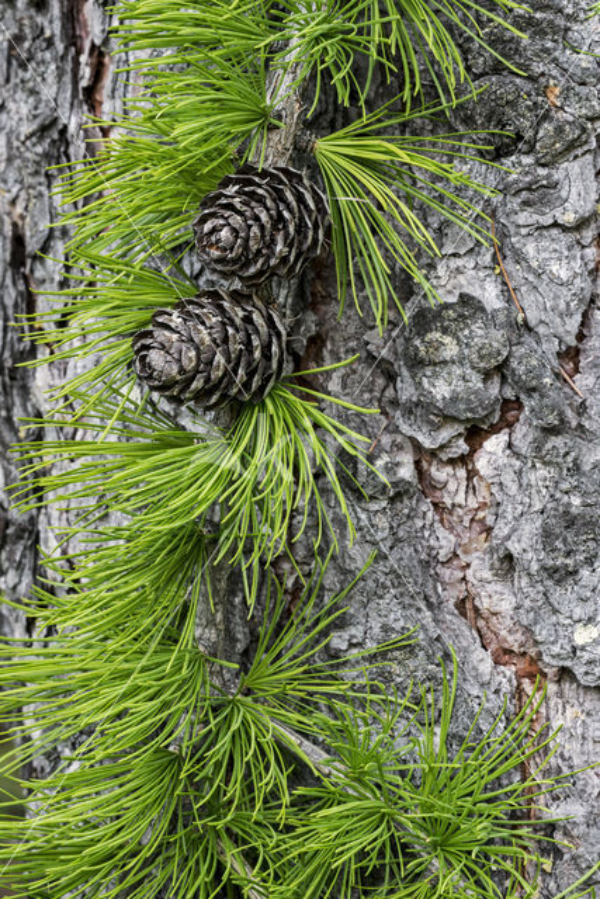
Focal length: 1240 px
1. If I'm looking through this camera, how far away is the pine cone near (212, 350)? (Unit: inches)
10.6 in, roughly.
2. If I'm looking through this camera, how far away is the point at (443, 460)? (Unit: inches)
12.1 in, roughly.
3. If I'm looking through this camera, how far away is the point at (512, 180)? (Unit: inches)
11.6 in, roughly.
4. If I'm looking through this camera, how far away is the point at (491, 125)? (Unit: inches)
11.6 in, roughly.
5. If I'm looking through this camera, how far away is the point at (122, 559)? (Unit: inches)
11.6 in, roughly.
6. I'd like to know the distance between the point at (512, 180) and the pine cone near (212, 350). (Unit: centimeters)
That's roughly 8.5 cm.
